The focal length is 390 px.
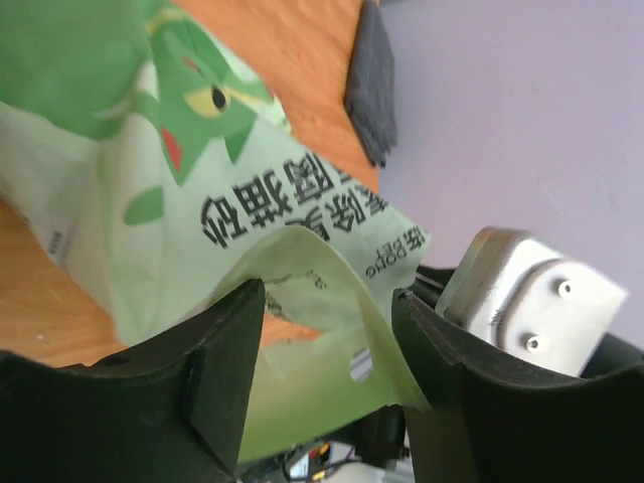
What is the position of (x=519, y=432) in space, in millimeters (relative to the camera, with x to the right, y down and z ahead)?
(26, 26, 53)

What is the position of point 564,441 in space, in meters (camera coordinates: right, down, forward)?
(0.028, 0.023, 0.046)

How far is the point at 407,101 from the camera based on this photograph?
81.8cm

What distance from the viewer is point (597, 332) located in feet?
0.403

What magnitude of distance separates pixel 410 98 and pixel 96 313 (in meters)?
0.727

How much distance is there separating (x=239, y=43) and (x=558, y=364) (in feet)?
1.368

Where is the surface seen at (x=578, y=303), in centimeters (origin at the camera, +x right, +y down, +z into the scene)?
(7.8, 1.8, 12.1)

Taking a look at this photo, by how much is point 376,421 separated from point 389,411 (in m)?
0.021

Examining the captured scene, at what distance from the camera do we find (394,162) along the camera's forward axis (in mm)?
826

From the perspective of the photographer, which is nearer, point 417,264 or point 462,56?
point 417,264

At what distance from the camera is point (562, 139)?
689 millimetres

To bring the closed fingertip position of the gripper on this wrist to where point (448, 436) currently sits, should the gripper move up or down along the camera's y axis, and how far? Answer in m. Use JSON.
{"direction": "down", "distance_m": 0.019}

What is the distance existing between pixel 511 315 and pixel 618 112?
726 millimetres

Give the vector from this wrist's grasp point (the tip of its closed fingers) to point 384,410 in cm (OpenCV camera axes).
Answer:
(7.2, 18.9, 34.4)

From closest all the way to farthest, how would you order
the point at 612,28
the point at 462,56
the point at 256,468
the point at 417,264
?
the point at 417,264, the point at 256,468, the point at 612,28, the point at 462,56

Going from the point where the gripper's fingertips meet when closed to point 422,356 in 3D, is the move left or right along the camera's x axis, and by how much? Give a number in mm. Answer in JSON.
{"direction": "right", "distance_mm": 24}

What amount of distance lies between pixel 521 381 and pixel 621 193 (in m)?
0.751

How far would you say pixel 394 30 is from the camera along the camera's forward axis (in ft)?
2.725

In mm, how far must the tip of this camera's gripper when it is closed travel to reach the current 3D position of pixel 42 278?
204

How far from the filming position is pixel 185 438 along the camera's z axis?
0.073 m

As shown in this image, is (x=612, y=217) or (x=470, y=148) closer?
(x=612, y=217)

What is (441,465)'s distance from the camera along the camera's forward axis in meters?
0.082

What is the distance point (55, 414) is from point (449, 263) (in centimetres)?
78.1

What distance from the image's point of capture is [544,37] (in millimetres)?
700

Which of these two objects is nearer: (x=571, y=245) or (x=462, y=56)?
(x=571, y=245)

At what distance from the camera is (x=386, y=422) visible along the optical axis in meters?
0.484

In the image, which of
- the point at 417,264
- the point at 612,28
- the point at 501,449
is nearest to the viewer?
the point at 501,449
